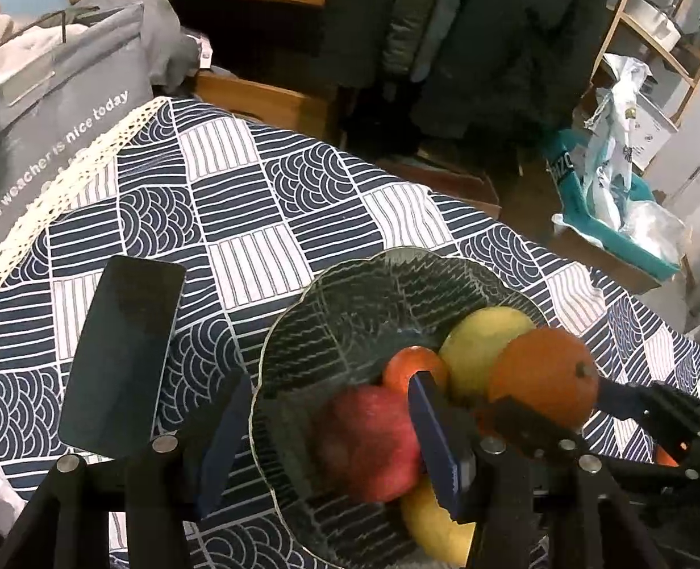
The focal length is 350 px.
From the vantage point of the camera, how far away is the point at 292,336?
0.837 feet

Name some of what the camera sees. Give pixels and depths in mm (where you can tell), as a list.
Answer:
- small reddish fruit [409, 366]
- dark phone [123, 358]: 206 mm

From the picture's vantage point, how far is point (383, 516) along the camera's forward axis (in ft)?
0.66

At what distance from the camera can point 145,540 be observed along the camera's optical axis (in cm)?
4.2

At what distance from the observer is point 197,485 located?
63 millimetres

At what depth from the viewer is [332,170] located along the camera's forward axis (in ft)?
1.06

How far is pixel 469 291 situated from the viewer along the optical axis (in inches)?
11.19

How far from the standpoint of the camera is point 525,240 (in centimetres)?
33.3

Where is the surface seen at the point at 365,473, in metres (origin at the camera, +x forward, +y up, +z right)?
(0.167, -0.101, 0.010)

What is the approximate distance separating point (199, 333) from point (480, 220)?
286 millimetres

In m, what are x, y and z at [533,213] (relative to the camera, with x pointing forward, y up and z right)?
(0.598, 0.136, 0.355)

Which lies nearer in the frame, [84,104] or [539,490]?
[539,490]

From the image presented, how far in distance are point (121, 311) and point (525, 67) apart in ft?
2.23

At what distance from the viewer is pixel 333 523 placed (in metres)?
0.19

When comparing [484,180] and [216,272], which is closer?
[216,272]

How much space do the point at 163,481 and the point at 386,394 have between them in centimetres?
14.5

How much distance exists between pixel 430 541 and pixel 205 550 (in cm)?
13.6

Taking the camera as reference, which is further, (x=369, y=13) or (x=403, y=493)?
(x=369, y=13)
